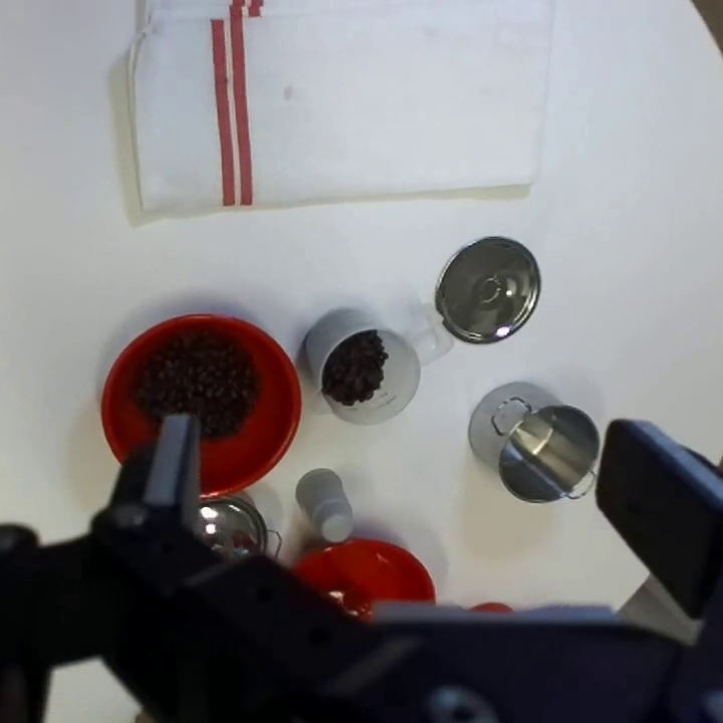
I'd like to know the width of the round steel lid at <486, 292>.
=> 91 millimeters
I want to know how far the round steel lid at <486, 292> is from the round red bowl at <237, 460>.
=> 262 millimeters
